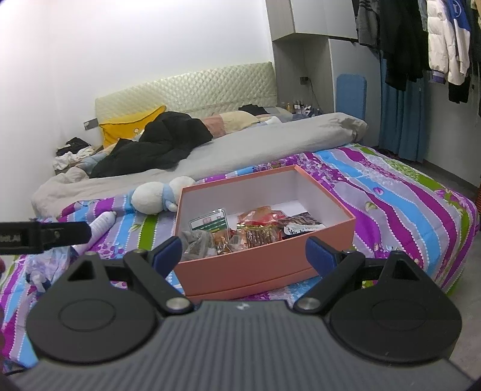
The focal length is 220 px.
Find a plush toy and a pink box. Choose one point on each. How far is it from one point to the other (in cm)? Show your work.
Plush toy: pixel (152, 197), depth ≈ 66.1 cm
Pink box: pixel (279, 263), depth ≈ 36.9 cm
Gap across the image ≈ 36.2 cm
Depth gap = 66.1 − 36.9 = 29.2 cm
Distance = √(gap across the image² + depth gap²) = √(36.2² + 29.2²) = 46.5 cm
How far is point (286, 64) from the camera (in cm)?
207.3
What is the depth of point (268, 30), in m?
1.92
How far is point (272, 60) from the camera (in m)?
2.05
